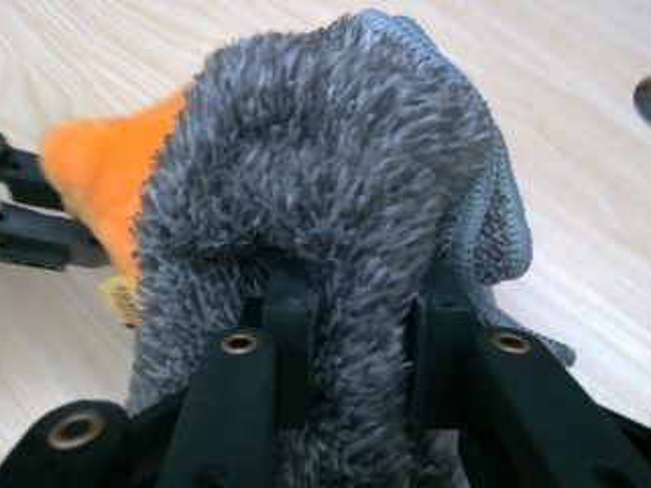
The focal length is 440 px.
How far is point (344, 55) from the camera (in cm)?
7.8
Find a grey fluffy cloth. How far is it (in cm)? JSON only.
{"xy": [332, 157], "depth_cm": 7.7}
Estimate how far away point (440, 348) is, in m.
0.076
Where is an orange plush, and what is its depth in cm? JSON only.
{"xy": [98, 196], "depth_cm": 14.2}
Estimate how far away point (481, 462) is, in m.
0.067
